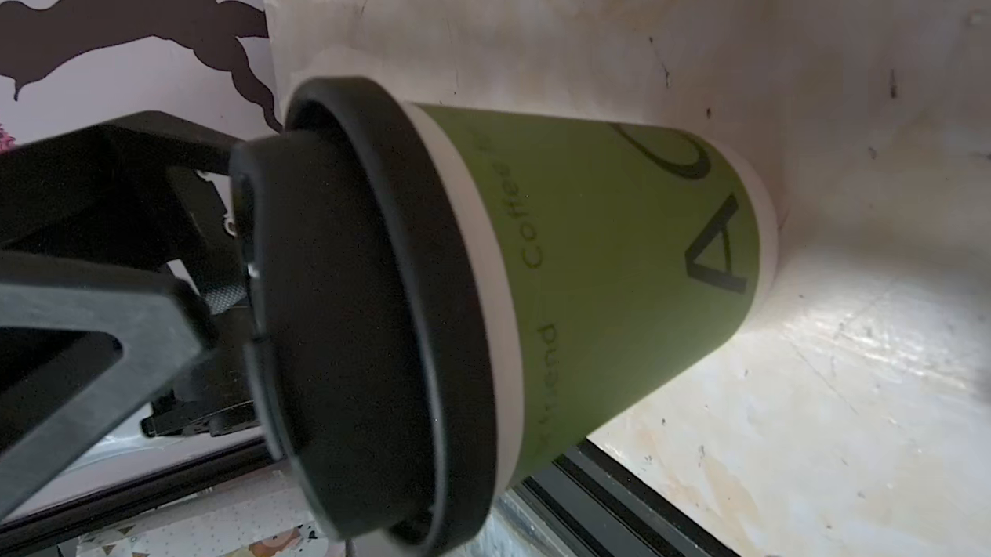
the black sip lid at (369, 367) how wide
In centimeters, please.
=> approx. 3.6 cm
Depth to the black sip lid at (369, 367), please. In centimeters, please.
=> approx. 8.4 cm
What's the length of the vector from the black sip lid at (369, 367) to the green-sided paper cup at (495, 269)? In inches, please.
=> approx. 1.0 in
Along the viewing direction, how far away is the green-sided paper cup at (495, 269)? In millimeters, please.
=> approx. 88 mm
